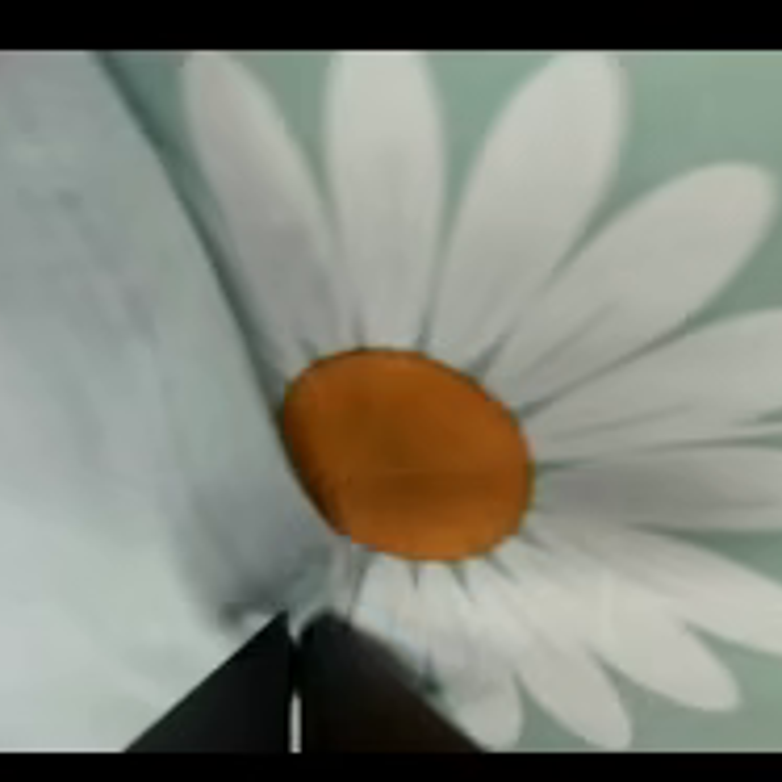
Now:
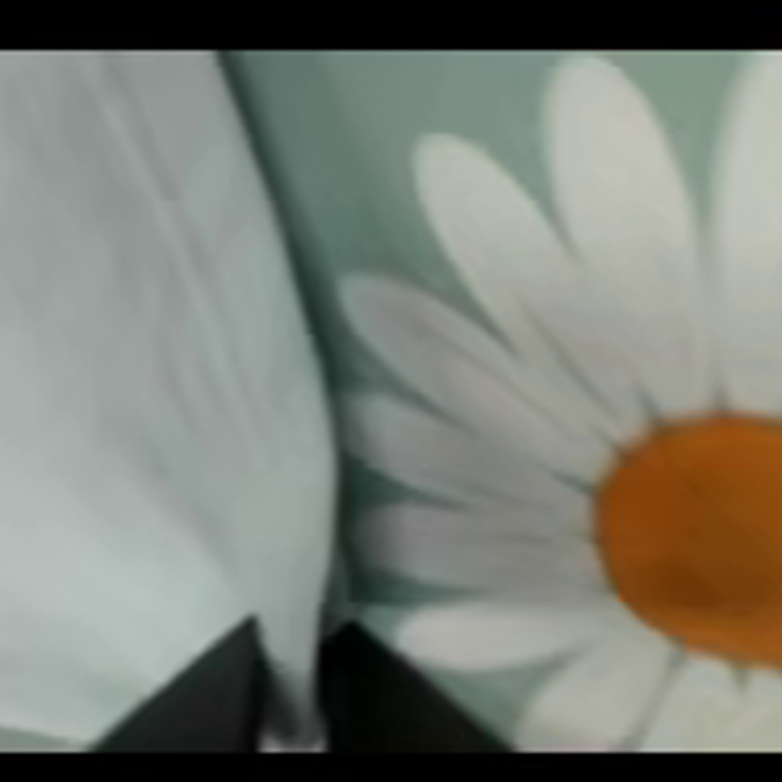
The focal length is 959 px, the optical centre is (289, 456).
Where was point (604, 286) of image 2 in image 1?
[263, 248]
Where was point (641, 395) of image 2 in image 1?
[307, 337]
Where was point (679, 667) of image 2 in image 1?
[376, 564]
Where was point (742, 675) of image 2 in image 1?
[421, 566]
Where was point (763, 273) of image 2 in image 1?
[373, 234]
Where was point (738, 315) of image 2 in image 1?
[362, 269]
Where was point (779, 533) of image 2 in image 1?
[424, 445]
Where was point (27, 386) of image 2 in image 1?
out of view
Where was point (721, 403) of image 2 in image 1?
[364, 341]
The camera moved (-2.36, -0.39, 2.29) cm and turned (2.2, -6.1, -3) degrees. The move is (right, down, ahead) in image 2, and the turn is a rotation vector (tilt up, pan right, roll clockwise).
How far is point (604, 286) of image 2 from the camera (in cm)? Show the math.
Match in image 1: (263, 248)
Lens distortion: small
With the camera's turn undone = (263, 248) rotated by (-2.2, 6.1, 3) degrees = (375, 287)
Parallax in x = 375 − 604 = -229 px
Pixels from centre = 375 − 289 = 86 px
Depth = (focal length × move right − pixels from centre × move ahead) ÷ parallax = (959 × (-2.36) − 86 × 2.29) ÷ (-229) = (-2263.24 − 196.94) ÷ (-229) = -2460.18 ÷ (-229) = 10.7 cm
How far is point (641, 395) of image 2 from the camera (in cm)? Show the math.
Match in image 1: (307, 337)
Lens distortion: small
With the camera's turn undone = (307, 337) rotated by (-2.2, 6.1, 3) degrees = (415, 377)
Parallax in x = 415 − 641 = -226 px
Pixels from centre = 415 − 289 = 126 px
Depth = (focal length × move right − pixels from centre × move ahead) ÷ parallax = (959 × (-2.36) − 126 × 2.29) ÷ (-226) = (-2263.24 − 288.54) ÷ (-226) = -2551.78 ÷ (-226) = 11.3 cm
